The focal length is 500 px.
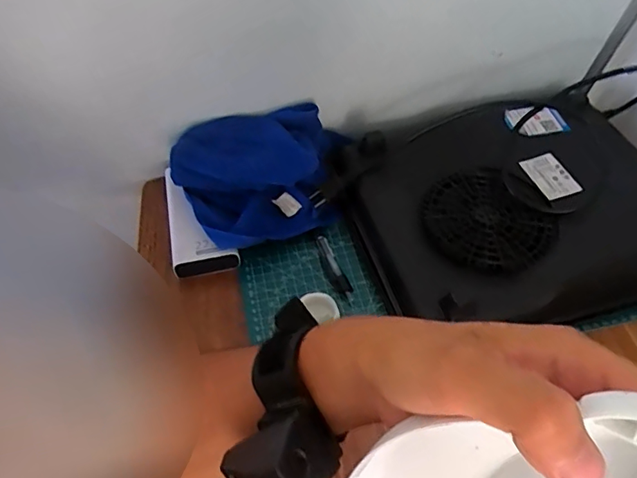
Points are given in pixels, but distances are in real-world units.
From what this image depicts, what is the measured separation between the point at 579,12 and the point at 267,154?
15.43 inches

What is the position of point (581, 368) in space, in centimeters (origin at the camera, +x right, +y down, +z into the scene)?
(9.2, 4.5, 18.0)

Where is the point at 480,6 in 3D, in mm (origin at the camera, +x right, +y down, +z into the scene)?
(173, -249, 538)

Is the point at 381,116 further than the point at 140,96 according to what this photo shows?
Yes

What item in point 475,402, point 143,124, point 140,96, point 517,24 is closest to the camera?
point 475,402

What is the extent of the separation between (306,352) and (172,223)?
0.327m

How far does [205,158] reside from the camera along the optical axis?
523mm

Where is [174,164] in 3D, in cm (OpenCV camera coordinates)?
(-15.7, -8.1, 53.8)

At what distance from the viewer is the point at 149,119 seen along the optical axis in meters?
0.501

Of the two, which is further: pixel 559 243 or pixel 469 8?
pixel 469 8

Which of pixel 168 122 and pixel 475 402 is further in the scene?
pixel 168 122

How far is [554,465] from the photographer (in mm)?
149

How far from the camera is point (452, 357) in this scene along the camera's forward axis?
175 millimetres

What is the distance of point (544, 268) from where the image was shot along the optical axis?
1.564 feet

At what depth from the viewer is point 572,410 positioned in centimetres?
15.0

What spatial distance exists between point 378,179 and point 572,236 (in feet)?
0.636

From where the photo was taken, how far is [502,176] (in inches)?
20.76

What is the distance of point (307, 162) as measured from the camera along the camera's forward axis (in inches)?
21.37

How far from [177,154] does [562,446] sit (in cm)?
47.4

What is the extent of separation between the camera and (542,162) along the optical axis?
539 millimetres

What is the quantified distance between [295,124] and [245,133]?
5.5cm

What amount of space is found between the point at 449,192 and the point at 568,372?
1.142 feet

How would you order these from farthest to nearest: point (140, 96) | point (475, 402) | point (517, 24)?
point (517, 24)
point (140, 96)
point (475, 402)
